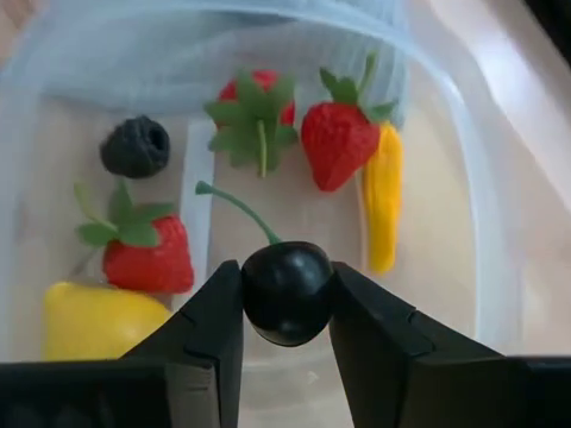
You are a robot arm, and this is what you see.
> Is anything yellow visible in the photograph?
Yes, it is.
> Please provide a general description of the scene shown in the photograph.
A black gripper holds a dark, cherry-like object with a green stem above a translucent container. Inside the container are three red strawberries with green leaves, a dark bumpy berry, a yellow lemon-like object and an elongated yellow object.
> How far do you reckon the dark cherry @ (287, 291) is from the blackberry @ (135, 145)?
Around 8.3 cm.
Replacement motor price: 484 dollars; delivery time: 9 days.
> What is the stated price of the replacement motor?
484 dollars
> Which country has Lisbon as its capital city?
Portugal
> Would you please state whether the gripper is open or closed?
The gripper is closed around a dark, round object with a green stem.
